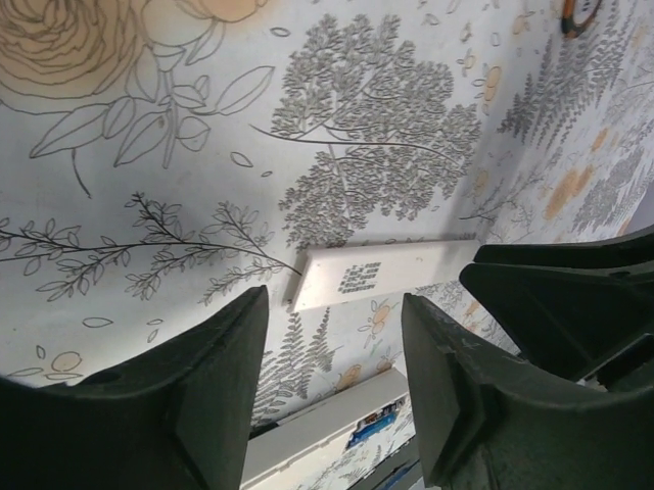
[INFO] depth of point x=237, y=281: 16 centimetres
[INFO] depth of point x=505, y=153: 25 centimetres
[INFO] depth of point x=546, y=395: 6 centimetres
